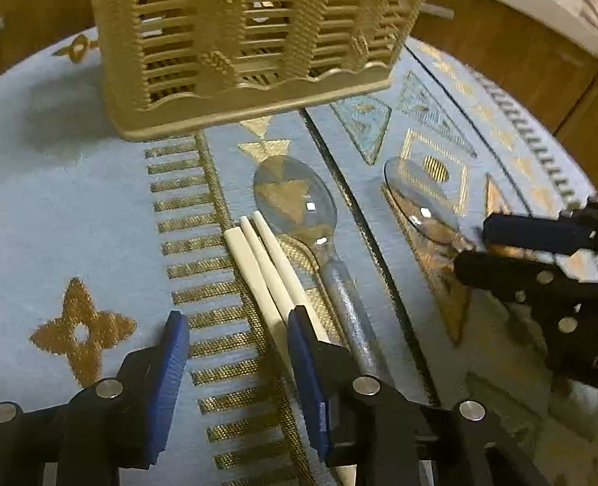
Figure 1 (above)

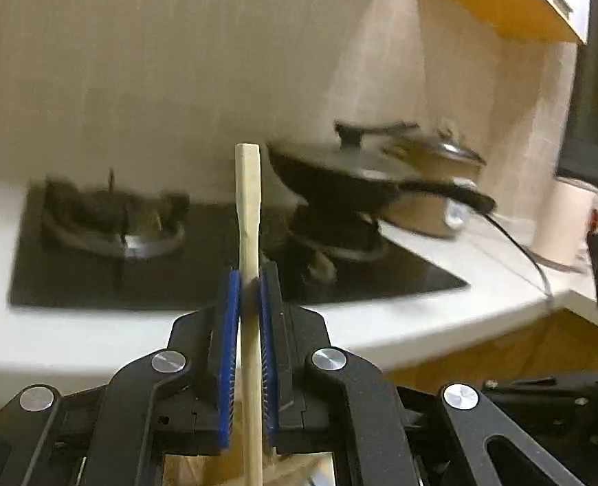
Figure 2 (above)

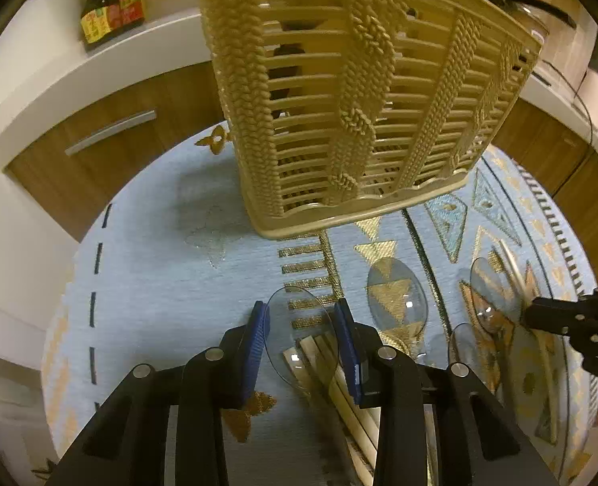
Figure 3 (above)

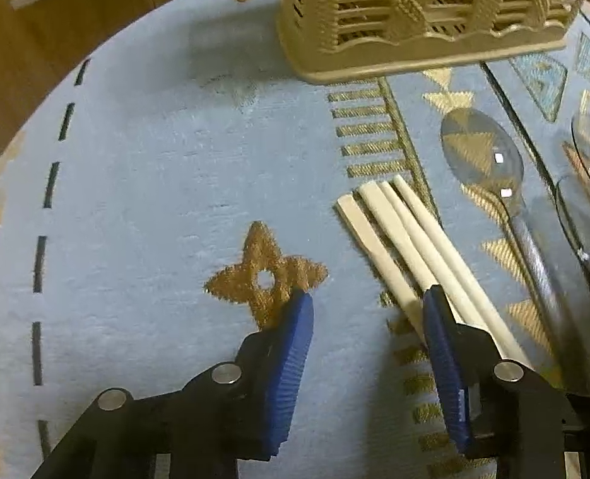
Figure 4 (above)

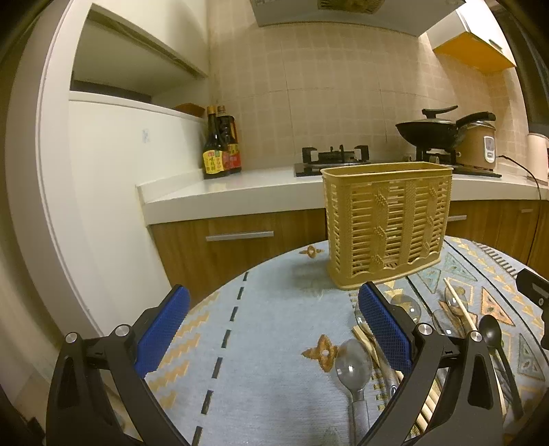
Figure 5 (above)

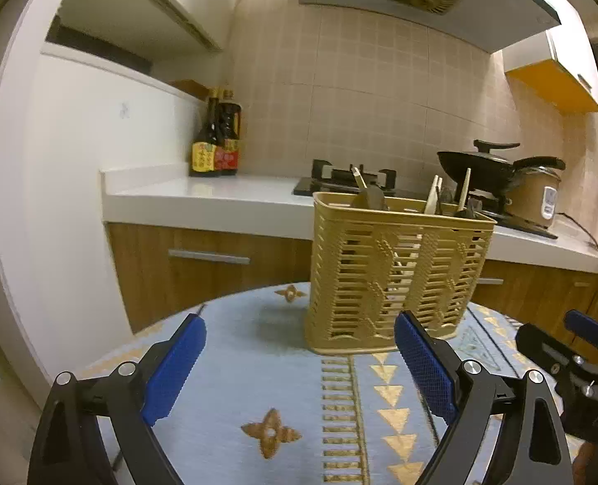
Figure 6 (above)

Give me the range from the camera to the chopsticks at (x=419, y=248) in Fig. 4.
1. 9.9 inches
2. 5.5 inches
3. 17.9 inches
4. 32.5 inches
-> 2.
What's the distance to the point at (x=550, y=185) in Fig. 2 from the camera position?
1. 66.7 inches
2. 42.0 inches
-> 2.
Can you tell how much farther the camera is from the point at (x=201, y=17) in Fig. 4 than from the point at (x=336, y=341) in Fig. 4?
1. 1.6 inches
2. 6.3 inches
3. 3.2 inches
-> 3.
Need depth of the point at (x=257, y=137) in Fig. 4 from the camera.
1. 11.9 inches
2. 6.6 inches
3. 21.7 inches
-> 2.
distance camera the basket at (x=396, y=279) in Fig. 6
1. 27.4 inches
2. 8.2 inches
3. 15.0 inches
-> 2.
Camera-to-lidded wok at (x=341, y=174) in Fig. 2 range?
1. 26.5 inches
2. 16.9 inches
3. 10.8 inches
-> 1.
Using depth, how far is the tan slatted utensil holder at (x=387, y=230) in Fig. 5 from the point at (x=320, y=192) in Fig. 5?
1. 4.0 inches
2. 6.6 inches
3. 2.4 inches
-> 2.
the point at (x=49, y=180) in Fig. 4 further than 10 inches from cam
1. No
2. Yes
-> 1.
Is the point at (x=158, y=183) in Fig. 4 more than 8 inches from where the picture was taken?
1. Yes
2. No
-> 2.
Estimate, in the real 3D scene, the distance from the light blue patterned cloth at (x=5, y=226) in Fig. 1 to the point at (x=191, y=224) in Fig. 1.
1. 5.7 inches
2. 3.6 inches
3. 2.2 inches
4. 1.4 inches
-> 2.
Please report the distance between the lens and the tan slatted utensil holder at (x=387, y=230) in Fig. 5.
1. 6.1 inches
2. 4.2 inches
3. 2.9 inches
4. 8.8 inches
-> 4.
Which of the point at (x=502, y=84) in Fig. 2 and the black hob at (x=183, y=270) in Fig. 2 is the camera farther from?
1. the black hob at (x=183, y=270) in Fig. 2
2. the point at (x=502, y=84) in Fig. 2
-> 2.
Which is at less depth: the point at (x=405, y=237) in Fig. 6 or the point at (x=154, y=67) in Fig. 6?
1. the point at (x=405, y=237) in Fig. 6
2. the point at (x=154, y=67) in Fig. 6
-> 1.
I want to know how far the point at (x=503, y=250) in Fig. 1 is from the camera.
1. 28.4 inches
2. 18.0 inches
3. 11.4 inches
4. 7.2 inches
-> 4.
